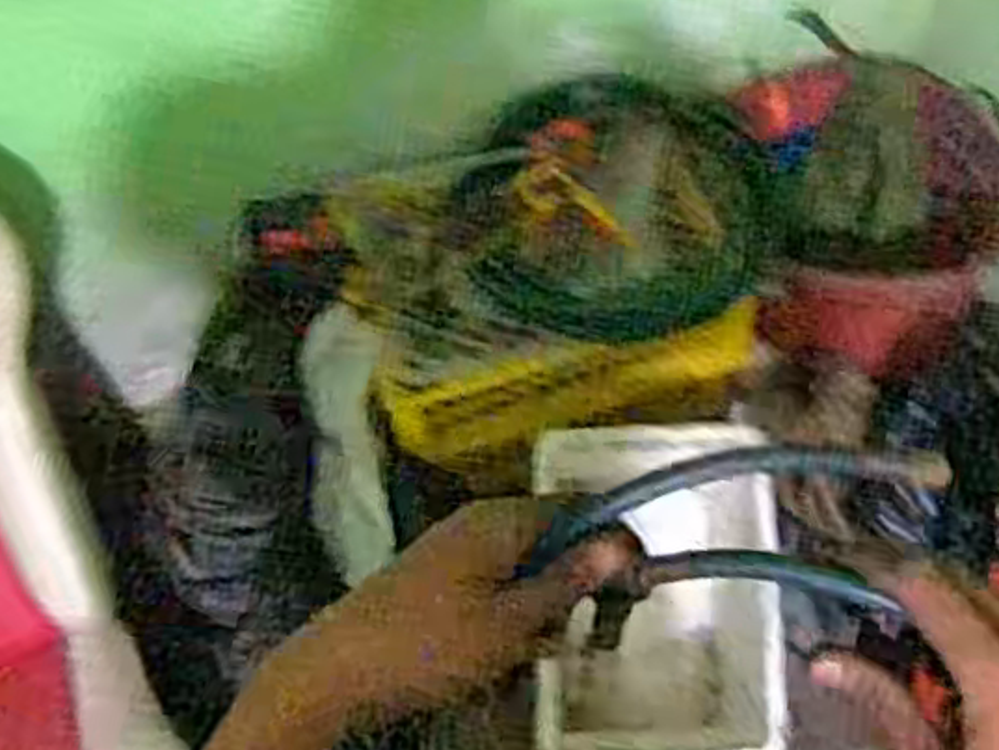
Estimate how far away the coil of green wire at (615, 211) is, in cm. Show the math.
Opposite edges: (448, 213), (780, 213)
Physical size ≈ 40.9 cm
Size in the image = 780 − 448 = 332 px
Focal length ≈ 1180 px
Distance = focal length × physical size ÷ size in the image = 1180 × 40.9 ÷ 332 = 145.4 cm
